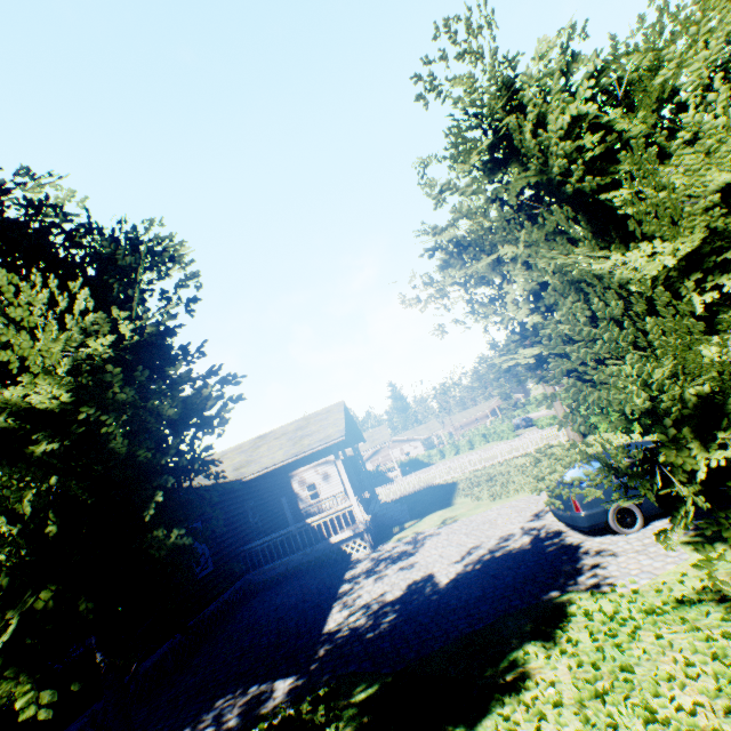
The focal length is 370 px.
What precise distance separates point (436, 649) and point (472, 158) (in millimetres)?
7362

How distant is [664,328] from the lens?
9.04 ft

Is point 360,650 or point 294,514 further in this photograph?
point 294,514

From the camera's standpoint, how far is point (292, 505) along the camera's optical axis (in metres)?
22.7

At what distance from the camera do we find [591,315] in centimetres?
396

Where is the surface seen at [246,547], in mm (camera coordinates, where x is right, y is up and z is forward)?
(-4613, -7040, 14125)

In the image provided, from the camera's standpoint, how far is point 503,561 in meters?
8.73

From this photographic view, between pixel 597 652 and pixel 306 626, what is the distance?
642 centimetres

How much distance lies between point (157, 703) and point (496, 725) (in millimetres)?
7390

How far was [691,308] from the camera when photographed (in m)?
2.82

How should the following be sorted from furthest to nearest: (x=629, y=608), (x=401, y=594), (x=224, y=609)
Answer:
(x=224, y=609)
(x=401, y=594)
(x=629, y=608)

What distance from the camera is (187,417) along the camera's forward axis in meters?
3.72

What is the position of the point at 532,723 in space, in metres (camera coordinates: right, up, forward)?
(1.78, -3.82, 3.90)

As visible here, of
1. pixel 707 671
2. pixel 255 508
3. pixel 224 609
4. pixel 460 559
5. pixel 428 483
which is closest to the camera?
pixel 707 671

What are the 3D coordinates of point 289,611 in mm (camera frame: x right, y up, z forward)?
(-2077, -6729, 9992)

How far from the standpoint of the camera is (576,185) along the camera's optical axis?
3.52 metres

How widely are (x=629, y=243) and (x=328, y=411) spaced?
16.3 metres

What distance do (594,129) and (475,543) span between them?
1025cm

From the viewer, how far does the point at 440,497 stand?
65.4 ft

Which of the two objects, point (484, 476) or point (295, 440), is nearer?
point (295, 440)

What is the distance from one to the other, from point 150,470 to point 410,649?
5568mm

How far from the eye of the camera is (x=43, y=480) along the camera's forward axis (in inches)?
98.6

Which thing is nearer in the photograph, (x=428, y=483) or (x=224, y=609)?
(x=224, y=609)
